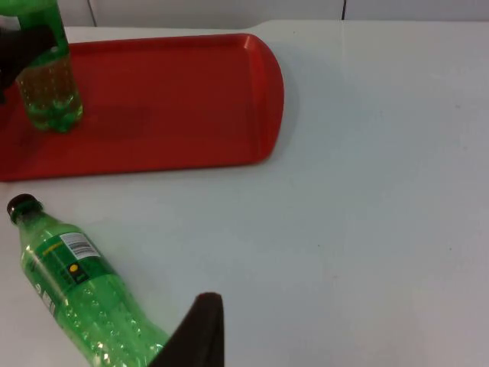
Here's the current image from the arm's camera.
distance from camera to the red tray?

about 60 centimeters

